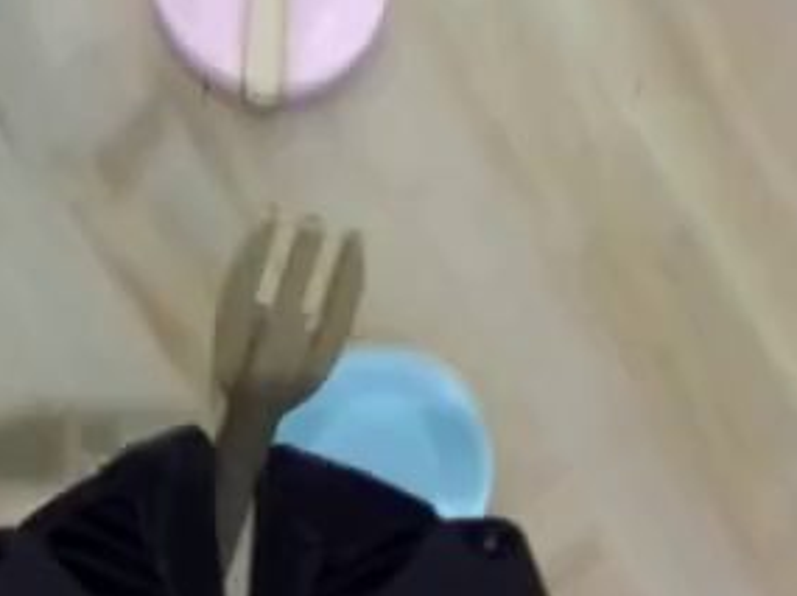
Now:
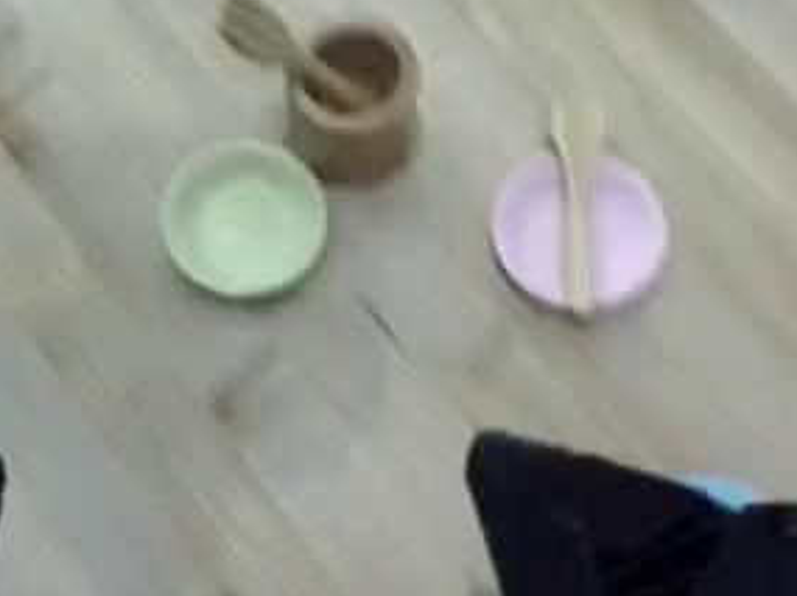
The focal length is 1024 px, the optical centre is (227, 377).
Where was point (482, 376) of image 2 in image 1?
[119, 180]
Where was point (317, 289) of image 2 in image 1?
out of view
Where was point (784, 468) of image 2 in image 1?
[485, 336]
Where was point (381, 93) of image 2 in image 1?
out of view
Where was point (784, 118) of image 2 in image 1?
out of view
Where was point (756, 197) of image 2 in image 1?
out of view
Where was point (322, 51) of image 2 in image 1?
out of view
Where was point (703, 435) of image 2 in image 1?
[398, 281]
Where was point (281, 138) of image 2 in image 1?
out of view
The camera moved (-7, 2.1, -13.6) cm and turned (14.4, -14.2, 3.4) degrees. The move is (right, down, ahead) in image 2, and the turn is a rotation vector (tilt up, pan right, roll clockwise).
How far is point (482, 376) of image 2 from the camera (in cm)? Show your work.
Same point in image 1: (119, 180)
Lens distortion: small
Without the rotation = (119, 180) rotated by (-14.4, 14.2, -3.4) degrees = (371, 440)
Shift in x = 371 − 482 = -111 px
Pixels from centre = 371 − 227 = 144 px
Depth = (focal length × move right − pixels from centre × move ahead) ÷ shift = (1024 × (-7) − 144 × (-13.6)) ÷ (-111) = (-7168 − (-1958.4)) ÷ (-111) = -5209.6 ÷ (-111) = 46.9 cm
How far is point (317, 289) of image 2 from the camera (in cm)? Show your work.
Same point in image 1: out of view, so can't triangulate
Depth by eye ≈ 48.9 cm
